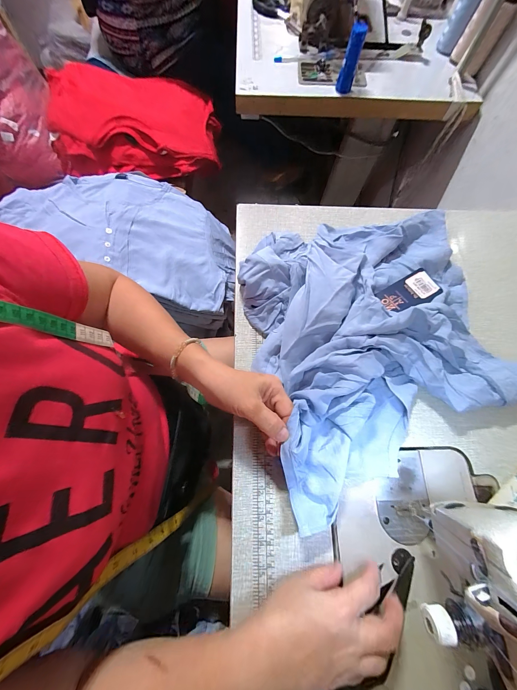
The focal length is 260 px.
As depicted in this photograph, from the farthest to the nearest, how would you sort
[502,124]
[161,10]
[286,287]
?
[161,10]
[502,124]
[286,287]

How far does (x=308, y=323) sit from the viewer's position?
0.324 metres

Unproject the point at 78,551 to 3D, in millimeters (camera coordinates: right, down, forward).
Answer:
(-147, 167, 222)

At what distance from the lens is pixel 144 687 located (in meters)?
0.233

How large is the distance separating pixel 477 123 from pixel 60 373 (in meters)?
0.920

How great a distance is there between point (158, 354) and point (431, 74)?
2.854 feet

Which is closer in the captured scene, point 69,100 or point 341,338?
point 341,338

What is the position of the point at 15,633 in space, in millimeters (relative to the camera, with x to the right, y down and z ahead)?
(-164, 193, 186)

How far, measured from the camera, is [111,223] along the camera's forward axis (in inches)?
21.54

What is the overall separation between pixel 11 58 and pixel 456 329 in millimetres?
1698

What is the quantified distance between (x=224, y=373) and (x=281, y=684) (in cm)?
25.1

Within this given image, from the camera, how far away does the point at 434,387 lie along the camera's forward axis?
33.8 centimetres

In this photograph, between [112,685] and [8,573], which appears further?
[112,685]

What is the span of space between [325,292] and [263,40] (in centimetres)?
71.6

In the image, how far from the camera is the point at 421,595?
0.975ft

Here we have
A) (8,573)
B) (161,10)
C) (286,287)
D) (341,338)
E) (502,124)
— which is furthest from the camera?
(161,10)

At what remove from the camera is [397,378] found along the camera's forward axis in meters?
0.353

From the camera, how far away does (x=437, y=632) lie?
7.26 inches

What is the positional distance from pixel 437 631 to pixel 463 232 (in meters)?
0.518

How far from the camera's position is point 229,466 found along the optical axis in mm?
1007

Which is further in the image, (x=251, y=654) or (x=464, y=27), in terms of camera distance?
(x=464, y=27)

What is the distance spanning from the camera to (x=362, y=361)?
12.29 inches

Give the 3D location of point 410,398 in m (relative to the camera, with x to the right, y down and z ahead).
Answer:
(0.196, 0.067, 0.345)
